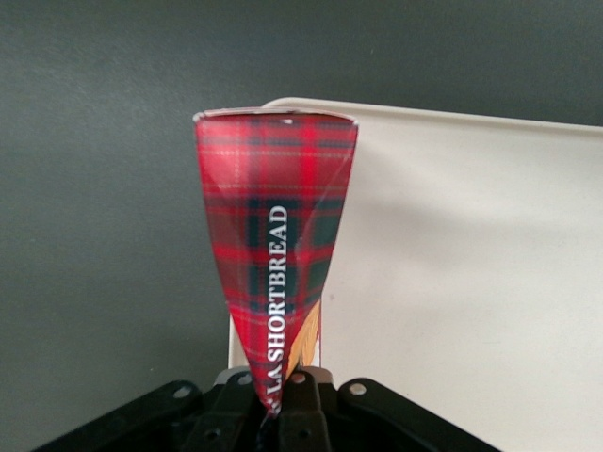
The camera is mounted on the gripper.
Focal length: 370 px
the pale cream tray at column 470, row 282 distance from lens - 26.3 centimeters.
